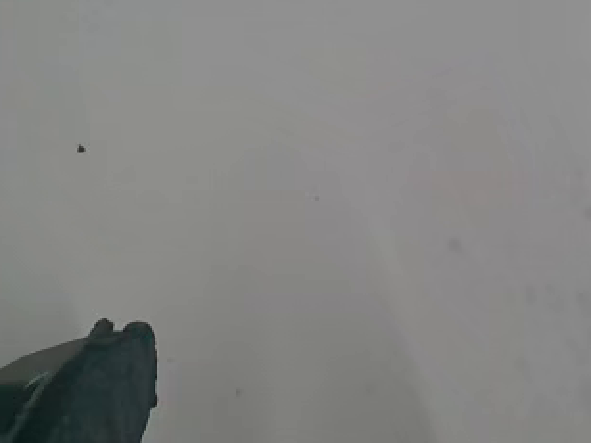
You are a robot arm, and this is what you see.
Compute the depth of pixel (43,403) in camera coordinates. (in inches) Leave out the unit.
Answer:
2.8
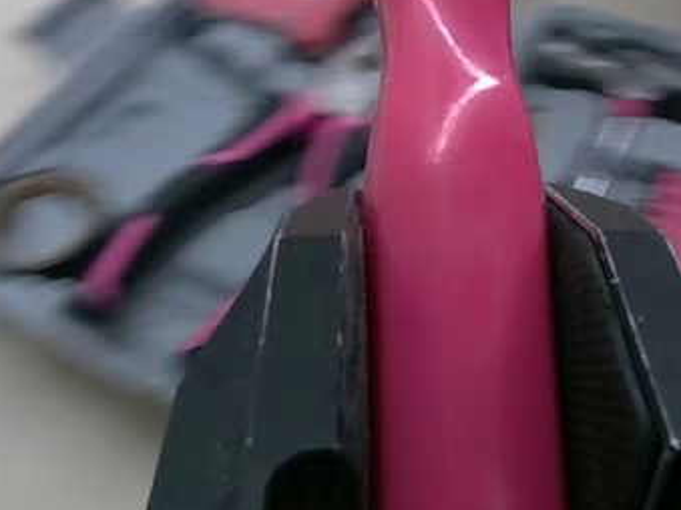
Compute the depth of pixel (252,27) in camera coordinates. (in inches) Leave out the unit.
Answer:
12.3
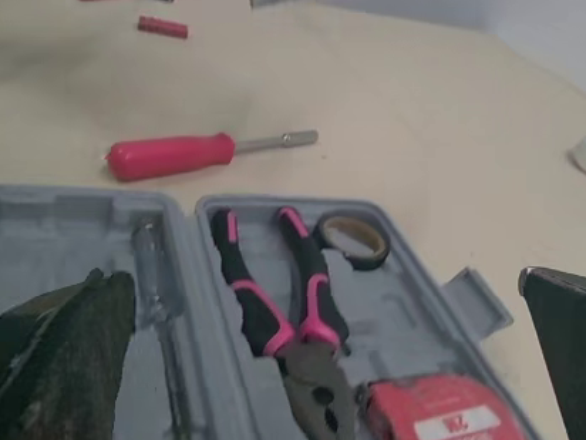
Compute the depth of pixel (492,322) in camera coordinates. (in inches) Leave out the unit.
Answer:
10.6
